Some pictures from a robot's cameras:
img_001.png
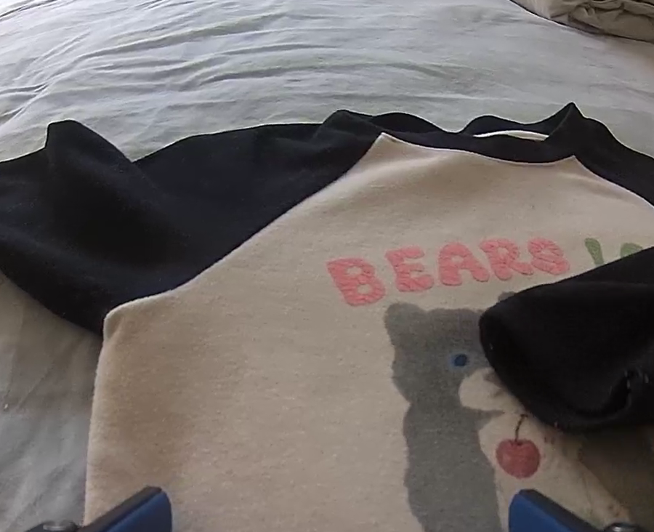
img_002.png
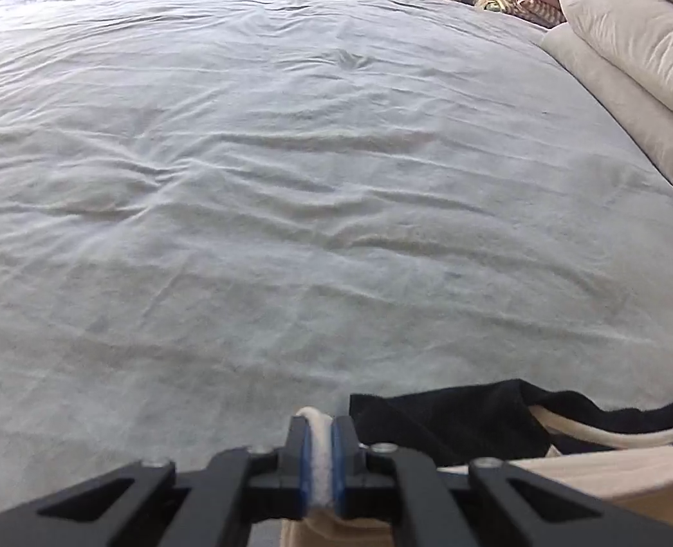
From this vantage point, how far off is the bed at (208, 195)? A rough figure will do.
14 inches

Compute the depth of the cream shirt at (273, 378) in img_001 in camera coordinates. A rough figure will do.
7 inches

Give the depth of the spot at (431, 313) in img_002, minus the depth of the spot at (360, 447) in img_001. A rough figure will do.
5 inches

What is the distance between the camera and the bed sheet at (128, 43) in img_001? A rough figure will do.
20 inches

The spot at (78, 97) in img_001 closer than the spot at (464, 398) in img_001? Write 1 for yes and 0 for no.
0

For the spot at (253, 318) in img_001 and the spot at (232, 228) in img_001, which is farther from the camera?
The spot at (232, 228) in img_001

